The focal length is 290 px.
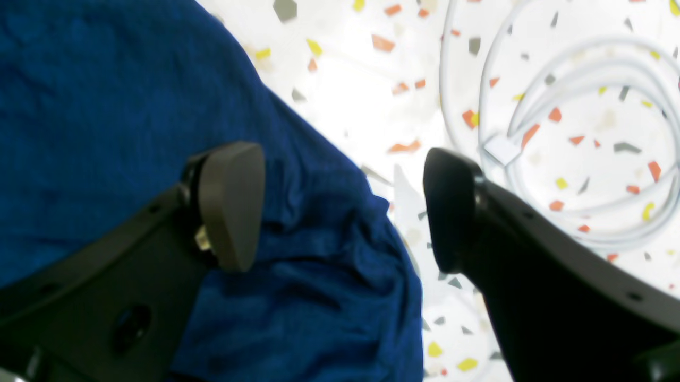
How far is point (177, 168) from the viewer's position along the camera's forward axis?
17.1 centimetres

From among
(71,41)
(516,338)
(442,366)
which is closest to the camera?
(516,338)

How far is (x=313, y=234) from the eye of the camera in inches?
7.12

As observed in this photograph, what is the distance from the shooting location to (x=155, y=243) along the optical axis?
0.07 metres

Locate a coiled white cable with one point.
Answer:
[503,149]

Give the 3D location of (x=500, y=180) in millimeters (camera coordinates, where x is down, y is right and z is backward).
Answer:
(-7, 98, -178)

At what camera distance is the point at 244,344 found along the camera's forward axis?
191 mm

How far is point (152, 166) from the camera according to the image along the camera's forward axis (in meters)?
0.17

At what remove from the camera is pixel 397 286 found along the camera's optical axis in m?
0.18

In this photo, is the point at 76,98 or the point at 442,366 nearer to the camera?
the point at 76,98

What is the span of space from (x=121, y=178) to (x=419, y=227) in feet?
0.60

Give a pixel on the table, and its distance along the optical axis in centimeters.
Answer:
[361,80], 17.0 centimeters

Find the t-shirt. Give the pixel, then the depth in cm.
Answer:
(107,80), 16.4 cm

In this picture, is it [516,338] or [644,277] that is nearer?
[516,338]

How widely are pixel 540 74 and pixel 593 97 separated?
35 mm

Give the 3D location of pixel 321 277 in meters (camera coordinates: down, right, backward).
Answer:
(0.053, -0.012, -0.180)

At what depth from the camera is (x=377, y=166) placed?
17.8 cm

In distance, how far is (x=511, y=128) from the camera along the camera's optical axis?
0.17 meters

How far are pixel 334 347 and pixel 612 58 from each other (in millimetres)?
242

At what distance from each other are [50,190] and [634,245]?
36.7 centimetres
